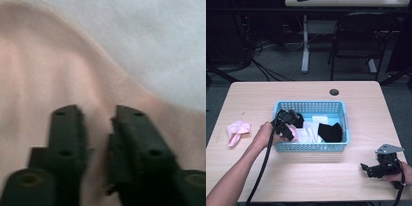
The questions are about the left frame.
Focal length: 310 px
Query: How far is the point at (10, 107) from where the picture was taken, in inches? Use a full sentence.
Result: Relative to the camera, the point at (10, 107) sits at a depth of 4.0 in.
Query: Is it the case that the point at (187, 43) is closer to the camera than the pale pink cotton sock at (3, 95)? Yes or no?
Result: No
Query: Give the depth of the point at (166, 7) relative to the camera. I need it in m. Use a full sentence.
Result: The camera sees the point at (166, 7) at a depth of 0.119 m.
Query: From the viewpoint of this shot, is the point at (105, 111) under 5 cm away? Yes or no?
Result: No
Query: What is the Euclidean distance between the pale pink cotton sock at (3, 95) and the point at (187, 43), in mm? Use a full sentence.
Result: The straight-line distance between the pale pink cotton sock at (3, 95) and the point at (187, 43) is 71 mm.
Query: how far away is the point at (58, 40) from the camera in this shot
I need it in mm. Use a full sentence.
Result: In camera coordinates, the point at (58, 40) has a depth of 95 mm.
